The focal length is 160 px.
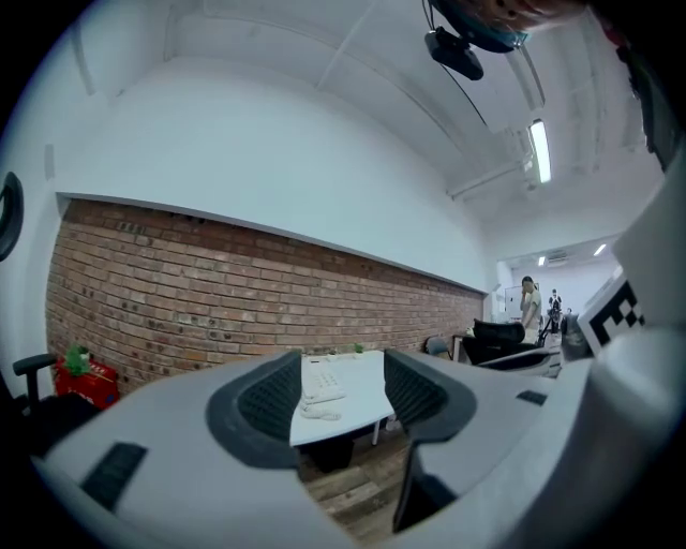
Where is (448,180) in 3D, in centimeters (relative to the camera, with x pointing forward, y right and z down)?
(217.1, 172.7, -151.2)

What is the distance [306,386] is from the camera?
1.533ft

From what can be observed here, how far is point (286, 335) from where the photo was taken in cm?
84.1

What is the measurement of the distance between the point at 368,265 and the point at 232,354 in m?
1.036

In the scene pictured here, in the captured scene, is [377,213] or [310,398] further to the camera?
[377,213]

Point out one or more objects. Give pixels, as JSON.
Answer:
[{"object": "ceiling light", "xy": [538, 151]}, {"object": "person", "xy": [527, 306]}]

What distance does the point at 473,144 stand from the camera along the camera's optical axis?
148.4 centimetres

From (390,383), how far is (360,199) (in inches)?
45.80

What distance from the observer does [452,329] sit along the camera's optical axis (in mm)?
1781

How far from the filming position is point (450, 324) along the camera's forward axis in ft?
5.776

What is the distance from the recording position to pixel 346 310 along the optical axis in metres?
1.058

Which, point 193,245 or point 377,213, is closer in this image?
point 193,245

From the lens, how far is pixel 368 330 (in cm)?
111.7

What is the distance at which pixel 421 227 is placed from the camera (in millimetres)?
1452

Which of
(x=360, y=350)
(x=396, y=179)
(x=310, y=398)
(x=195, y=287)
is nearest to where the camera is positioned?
(x=310, y=398)

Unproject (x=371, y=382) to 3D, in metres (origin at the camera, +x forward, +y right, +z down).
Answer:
(0.611, 0.121, 0.470)

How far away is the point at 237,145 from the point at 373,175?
1.010 meters

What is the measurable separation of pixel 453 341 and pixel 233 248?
2444 millimetres
